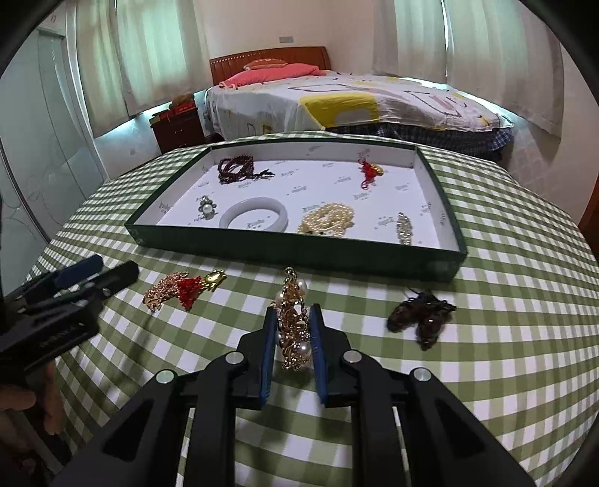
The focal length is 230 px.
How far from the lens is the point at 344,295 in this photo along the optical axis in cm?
16.2

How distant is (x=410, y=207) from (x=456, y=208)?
2.69 inches

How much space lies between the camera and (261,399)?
6.3cm

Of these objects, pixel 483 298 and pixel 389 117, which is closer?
pixel 483 298

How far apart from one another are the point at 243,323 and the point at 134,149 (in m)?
2.659

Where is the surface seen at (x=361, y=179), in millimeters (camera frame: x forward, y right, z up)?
(269, 89, 99)

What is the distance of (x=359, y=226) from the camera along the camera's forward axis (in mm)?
209

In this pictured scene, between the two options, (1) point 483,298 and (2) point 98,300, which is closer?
(2) point 98,300

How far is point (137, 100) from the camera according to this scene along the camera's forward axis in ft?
4.739

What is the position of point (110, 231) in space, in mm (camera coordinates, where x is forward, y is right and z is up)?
(280, -288, 42)

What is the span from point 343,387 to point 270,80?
7.119 feet

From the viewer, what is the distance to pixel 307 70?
1.615m

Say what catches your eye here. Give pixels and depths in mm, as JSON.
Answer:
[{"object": "tray", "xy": [300, 249], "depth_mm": 167}]

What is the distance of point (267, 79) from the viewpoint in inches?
60.64

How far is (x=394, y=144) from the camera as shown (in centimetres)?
27.0

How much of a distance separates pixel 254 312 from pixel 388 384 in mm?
116

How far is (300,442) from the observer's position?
9.7 centimetres
